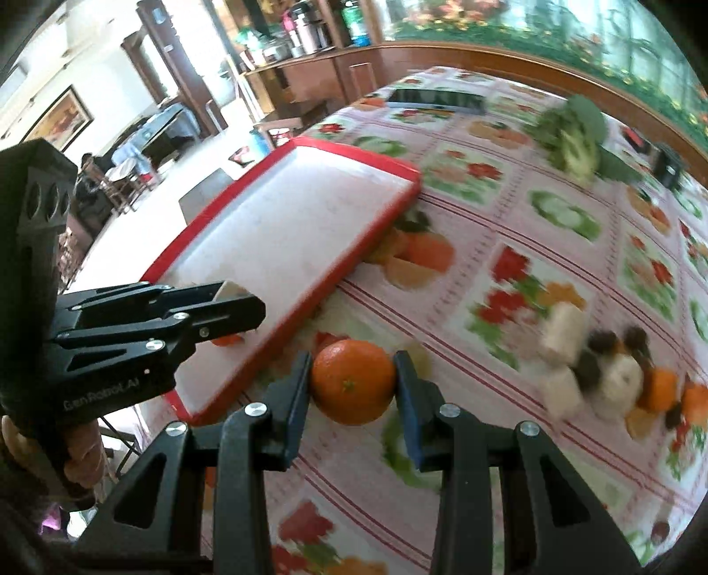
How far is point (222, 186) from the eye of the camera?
36.25 inches

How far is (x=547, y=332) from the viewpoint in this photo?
0.14 meters

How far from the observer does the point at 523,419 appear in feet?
0.44

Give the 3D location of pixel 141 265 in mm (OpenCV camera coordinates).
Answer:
(-1656, -206, 1685)

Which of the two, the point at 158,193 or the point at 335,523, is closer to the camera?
the point at 335,523

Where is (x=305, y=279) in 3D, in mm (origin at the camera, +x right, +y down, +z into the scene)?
(-38, -10, 224)

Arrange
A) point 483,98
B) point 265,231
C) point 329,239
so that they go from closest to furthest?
point 329,239 → point 265,231 → point 483,98

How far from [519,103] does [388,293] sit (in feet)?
1.43

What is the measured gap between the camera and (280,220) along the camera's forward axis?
0.27m

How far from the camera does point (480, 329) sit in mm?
172

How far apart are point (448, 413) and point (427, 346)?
105 mm

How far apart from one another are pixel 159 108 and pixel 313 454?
15.782 feet

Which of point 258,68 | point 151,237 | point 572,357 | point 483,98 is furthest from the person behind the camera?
point 151,237

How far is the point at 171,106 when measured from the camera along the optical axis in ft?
7.29

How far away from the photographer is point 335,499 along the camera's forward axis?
135 millimetres

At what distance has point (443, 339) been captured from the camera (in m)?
0.18

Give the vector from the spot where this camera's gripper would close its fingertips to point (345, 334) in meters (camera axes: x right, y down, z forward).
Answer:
(-0.005, -0.006, 0.067)

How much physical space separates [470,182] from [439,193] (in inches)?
1.50

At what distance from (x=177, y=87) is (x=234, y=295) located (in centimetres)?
415.4

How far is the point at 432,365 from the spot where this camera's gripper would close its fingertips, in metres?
0.07

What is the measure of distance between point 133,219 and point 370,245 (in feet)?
10.81

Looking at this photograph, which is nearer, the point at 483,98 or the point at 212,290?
the point at 212,290

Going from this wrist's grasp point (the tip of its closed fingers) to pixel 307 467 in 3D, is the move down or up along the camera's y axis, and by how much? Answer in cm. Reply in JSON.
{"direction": "down", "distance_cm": 7.9}

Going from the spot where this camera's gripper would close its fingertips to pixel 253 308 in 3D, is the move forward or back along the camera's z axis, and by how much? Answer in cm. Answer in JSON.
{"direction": "forward", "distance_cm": 2.3}

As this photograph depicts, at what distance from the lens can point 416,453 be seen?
0.07m

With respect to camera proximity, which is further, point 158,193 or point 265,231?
point 158,193

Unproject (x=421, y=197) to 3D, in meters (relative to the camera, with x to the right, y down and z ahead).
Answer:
(0.068, -0.092, 0.249)
